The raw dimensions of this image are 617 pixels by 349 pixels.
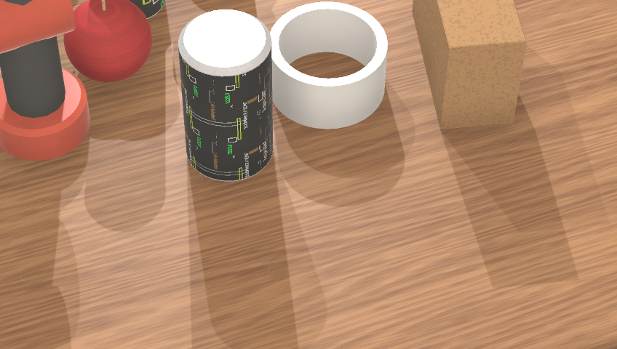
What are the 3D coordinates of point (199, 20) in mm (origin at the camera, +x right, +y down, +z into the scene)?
(-77, -110, 1096)

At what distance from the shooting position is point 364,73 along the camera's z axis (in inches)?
45.93

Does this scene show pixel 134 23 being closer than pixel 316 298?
No

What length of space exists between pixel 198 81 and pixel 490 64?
222mm

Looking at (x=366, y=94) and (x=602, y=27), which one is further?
(x=602, y=27)

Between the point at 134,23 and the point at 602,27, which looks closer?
the point at 134,23

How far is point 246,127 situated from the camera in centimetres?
111.3

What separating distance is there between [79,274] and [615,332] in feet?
1.250

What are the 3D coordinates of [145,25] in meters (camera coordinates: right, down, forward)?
(-0.127, -0.116, 1.200)

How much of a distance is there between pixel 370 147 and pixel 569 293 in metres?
0.194

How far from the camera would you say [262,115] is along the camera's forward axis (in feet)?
3.666

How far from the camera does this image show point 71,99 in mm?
1164

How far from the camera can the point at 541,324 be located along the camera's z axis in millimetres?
1077

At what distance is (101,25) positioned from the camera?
1179 millimetres

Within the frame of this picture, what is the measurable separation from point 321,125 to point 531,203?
0.568 feet

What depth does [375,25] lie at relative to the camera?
1.200 metres

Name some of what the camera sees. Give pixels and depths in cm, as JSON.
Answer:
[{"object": "can", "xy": [227, 94], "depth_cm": 108.1}]

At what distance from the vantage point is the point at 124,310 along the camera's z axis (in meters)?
1.082
